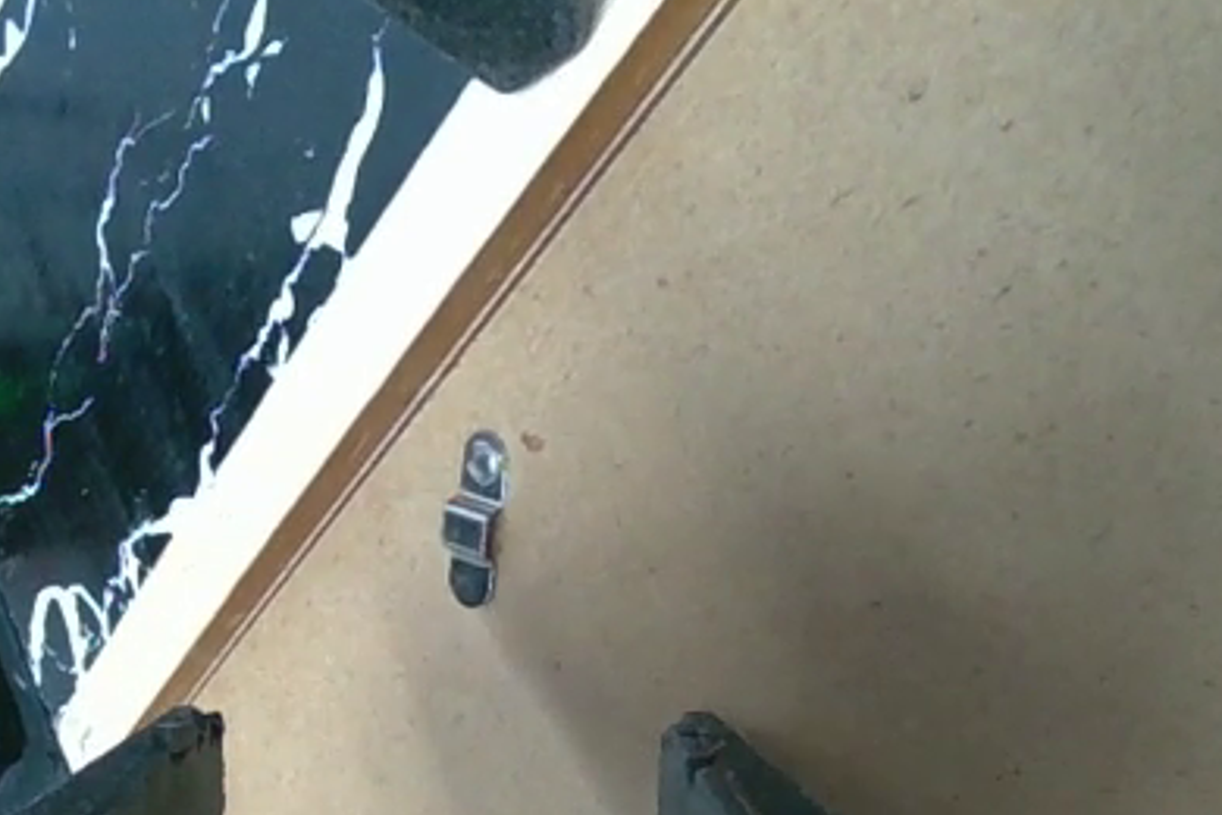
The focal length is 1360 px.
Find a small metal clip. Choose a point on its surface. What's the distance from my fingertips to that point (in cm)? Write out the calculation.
Where the fingertips would meet: at (428, 739), depth: about 14.9 cm
Small metal clip: at (474, 503), depth: about 17.3 cm
Forward = object depth - fingertip depth = 17.3 - 14.9 = 2.4 cm
Right of the fingertips: about 0.5 cm
Down from the fingertips: about -2.7 cm
Total distance = sqrt(forward^2 + right^2 + down^2) = sqrt(2.4^2 + 0.5^2 + (-2.7)^2) = 3.6 cm
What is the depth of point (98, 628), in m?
0.27
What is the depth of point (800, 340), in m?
0.14
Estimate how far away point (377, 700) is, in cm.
19.4
